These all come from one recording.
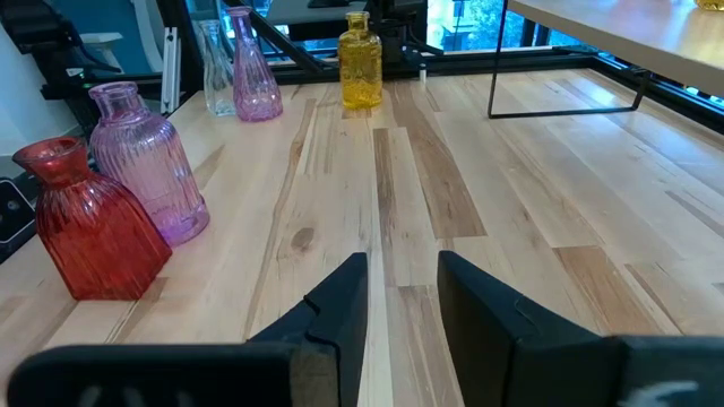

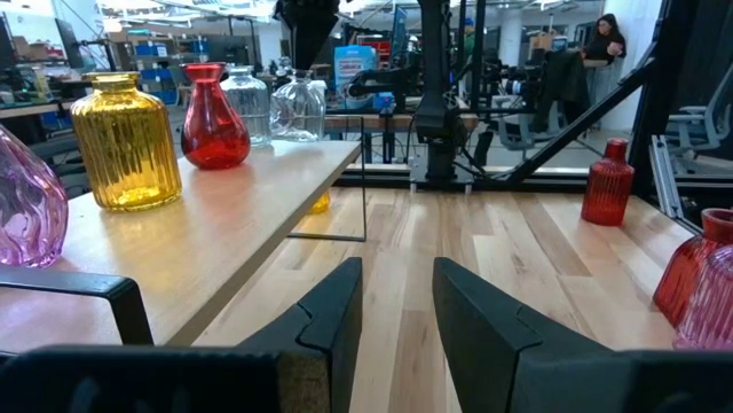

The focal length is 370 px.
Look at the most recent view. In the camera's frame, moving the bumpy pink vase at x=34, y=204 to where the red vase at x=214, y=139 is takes 1 inch to the right, 3 inches up and 7 inches forward.
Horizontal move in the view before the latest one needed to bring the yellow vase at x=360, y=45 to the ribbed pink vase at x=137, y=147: left.
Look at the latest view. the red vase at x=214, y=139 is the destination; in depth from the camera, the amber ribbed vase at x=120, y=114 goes farther
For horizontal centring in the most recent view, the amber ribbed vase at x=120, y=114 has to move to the right.
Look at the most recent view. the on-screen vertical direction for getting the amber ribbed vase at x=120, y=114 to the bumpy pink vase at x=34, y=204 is down
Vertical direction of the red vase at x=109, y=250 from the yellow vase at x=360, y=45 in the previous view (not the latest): down
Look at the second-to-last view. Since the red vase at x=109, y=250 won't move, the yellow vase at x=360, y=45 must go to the left in the image to meet it.
